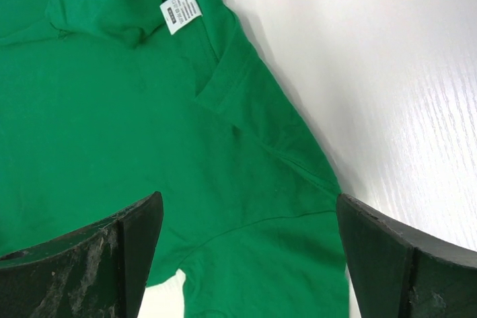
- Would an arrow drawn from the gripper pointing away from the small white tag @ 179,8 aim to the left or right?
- Right.
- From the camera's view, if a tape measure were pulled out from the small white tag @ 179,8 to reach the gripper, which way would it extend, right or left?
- Right.
